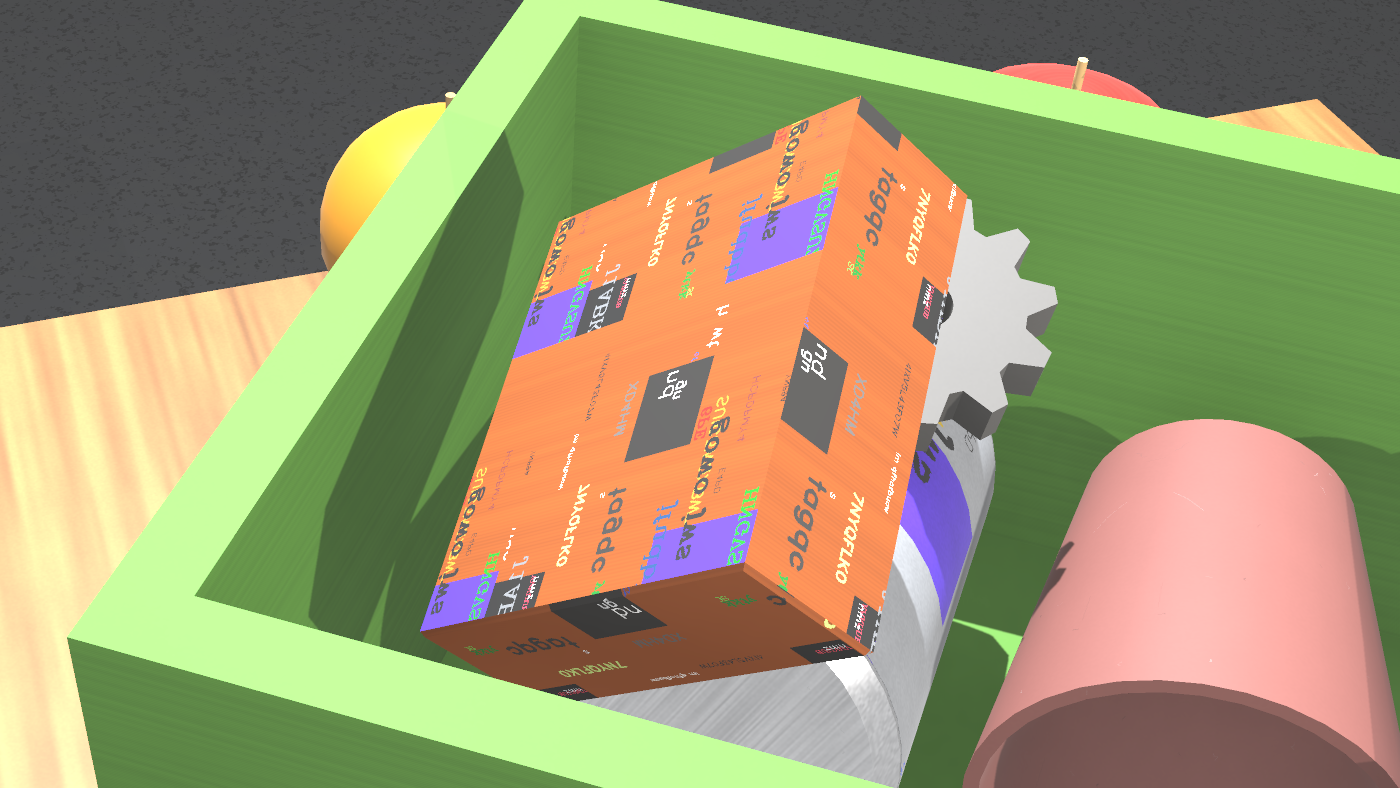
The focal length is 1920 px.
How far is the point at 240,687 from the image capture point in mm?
263

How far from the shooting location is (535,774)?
25.7 centimetres

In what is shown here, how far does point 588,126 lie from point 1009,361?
4.51 inches

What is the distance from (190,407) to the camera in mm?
478

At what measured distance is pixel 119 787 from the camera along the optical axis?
0.942 feet

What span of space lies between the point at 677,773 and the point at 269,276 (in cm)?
168.7

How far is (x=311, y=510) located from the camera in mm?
313

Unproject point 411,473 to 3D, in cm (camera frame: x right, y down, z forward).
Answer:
(-5.5, 1.5, 36.3)

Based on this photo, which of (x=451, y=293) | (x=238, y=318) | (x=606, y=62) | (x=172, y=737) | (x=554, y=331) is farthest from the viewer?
(x=238, y=318)

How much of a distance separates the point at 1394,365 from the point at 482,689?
22.7 cm

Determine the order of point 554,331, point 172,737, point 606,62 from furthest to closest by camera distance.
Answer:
1. point 606,62
2. point 554,331
3. point 172,737

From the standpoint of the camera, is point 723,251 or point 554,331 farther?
point 554,331

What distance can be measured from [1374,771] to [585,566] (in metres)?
0.144

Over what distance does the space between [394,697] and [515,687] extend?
0.65 inches

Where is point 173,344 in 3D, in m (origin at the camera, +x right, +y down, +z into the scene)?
(-0.136, -0.013, 0.495)

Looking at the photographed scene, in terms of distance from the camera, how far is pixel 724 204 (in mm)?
308

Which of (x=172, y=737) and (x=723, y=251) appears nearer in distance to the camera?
(x=172, y=737)

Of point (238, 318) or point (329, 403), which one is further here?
point (238, 318)

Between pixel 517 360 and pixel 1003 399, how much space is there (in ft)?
0.302

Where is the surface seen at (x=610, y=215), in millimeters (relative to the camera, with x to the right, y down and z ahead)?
(-16, -31, 333)

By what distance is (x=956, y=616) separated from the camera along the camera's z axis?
0.442 metres

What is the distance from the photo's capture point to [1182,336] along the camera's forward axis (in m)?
0.412

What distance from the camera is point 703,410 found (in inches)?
11.06
